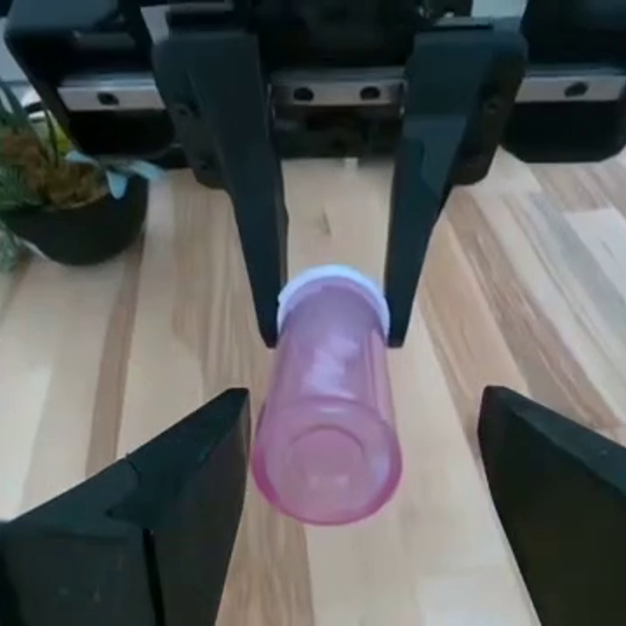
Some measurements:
### Need the left-right offset of the pink bottle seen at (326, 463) wrt the fingertips. A rough figure will do.
9 mm left.

